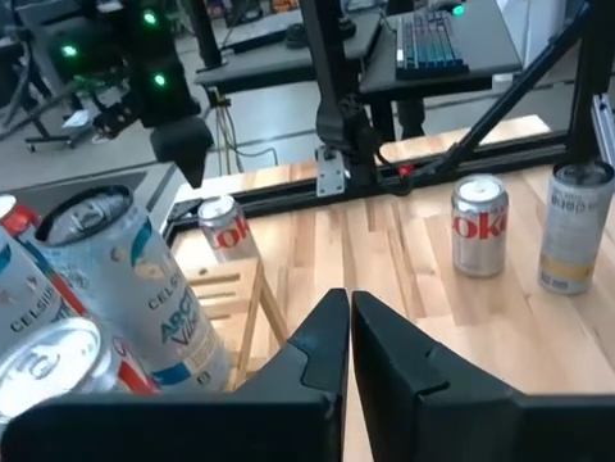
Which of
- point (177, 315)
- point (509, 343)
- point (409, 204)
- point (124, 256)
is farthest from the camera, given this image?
point (409, 204)

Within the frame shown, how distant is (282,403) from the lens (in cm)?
3.4

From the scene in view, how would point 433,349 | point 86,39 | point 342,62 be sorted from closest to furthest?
1. point 433,349
2. point 86,39
3. point 342,62

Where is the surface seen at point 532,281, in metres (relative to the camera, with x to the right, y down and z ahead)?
(0.280, 0.063, 0.511)

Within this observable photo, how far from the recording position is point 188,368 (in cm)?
26.8

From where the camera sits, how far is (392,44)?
114.5cm

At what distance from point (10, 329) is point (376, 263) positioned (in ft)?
1.483

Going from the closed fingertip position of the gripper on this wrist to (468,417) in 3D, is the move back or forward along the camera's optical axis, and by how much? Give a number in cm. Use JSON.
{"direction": "back", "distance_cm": 6.6}

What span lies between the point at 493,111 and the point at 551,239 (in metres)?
0.276

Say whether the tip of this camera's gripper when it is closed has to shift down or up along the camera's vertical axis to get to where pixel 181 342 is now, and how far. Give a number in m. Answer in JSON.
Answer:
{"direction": "down", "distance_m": 0.049}

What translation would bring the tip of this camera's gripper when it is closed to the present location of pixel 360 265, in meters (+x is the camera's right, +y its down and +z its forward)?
(0.067, 0.030, 0.499)

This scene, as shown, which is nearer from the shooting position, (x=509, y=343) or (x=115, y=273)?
(x=115, y=273)

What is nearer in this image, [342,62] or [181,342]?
[181,342]

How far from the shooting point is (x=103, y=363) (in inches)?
7.35

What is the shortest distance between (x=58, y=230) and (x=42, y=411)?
21.0 centimetres

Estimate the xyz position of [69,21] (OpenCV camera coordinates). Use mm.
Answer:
(-207, -182, 361)

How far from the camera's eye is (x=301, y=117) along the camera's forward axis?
3.135 metres

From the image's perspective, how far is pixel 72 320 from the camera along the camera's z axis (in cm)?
20.8

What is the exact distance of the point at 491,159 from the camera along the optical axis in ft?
2.366

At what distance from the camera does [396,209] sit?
2.260ft

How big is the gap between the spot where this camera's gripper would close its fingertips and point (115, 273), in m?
0.152

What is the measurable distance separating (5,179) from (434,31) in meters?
3.829

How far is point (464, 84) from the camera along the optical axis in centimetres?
94.4

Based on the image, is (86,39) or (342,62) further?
(342,62)

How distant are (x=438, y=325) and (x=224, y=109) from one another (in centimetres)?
94.4

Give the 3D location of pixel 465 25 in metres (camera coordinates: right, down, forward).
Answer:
(0.444, -0.577, 1.158)

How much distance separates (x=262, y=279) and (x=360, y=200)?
0.365 metres
